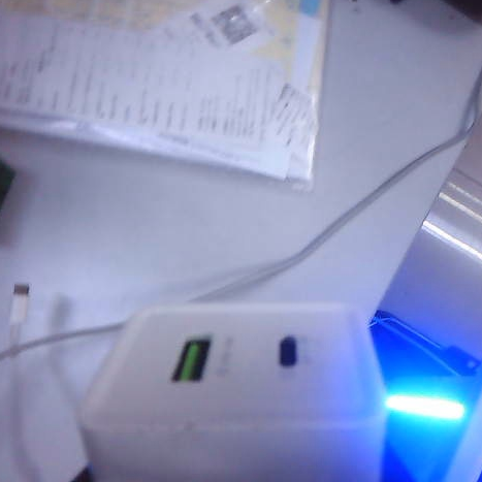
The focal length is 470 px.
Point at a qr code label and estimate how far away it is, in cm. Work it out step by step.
Location: (232, 22)
Endpoints: (225, 11), (244, 38)
Size in the image = √((244 − 225)² + (38 − 11)²) = 33 px
Real size ≈ 2.8 cm
Depth = focal length × real size / size in the image = 470 × 2.8 / 33 = 39.9 cm
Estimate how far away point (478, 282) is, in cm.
121.1
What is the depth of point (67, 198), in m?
0.346
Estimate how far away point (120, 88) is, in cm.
36.0
